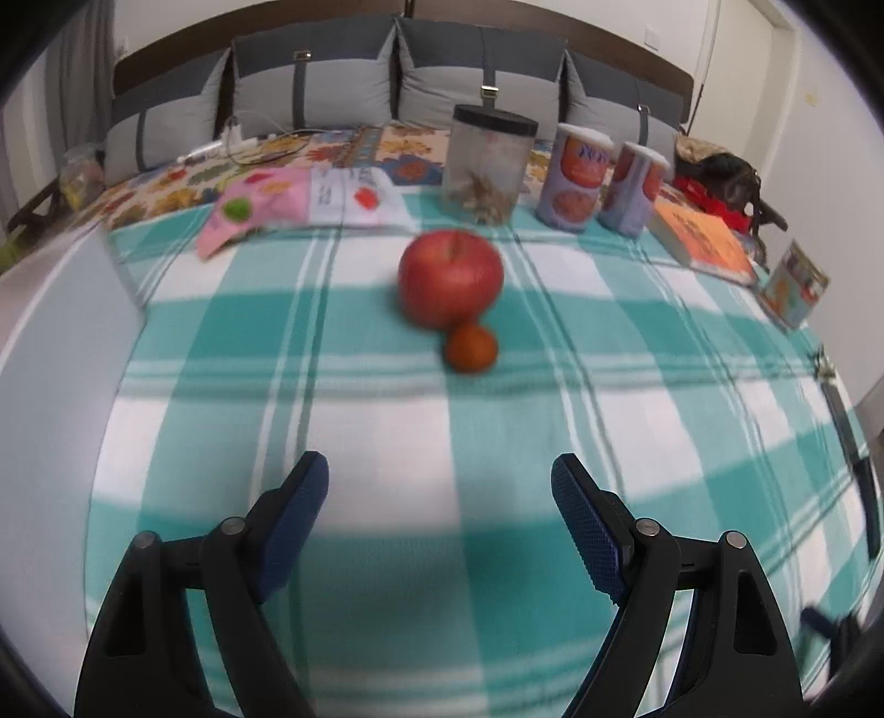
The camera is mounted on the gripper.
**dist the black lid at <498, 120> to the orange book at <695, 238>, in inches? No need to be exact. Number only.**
13

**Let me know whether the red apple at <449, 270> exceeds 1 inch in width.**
yes

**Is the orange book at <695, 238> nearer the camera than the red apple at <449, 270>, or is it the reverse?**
red apple

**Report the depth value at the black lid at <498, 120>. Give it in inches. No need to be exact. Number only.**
10

